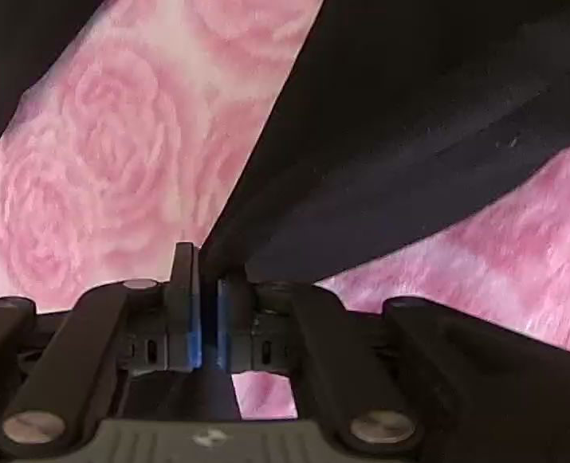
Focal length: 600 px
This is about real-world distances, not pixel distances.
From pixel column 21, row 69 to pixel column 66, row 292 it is 16.7 cm.
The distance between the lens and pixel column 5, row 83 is 39.7 cm.
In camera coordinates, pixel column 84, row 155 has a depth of 37.4 cm.
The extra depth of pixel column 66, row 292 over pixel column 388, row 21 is 14.1 cm.
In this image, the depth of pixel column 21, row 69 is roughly 39.1 cm.
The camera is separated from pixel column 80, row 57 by 37.2 cm.
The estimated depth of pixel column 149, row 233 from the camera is 34.7 cm.
